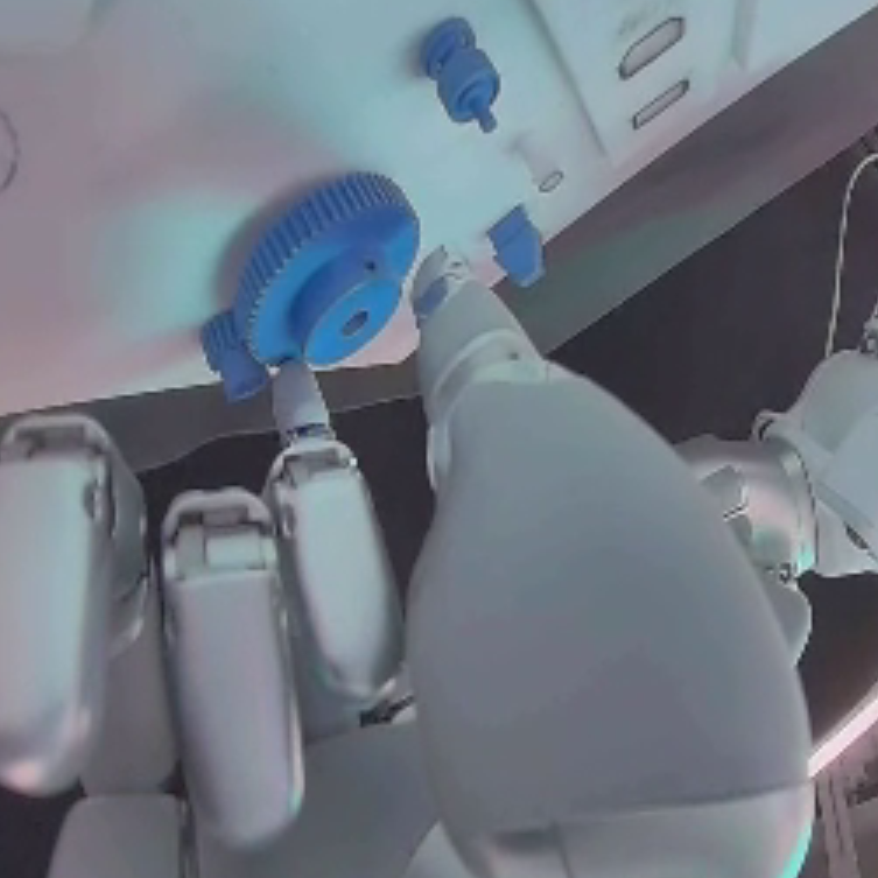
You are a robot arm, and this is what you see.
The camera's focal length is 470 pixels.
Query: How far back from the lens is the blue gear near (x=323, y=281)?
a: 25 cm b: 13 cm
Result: b
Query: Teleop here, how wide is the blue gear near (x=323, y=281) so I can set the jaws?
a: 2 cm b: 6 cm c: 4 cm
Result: b
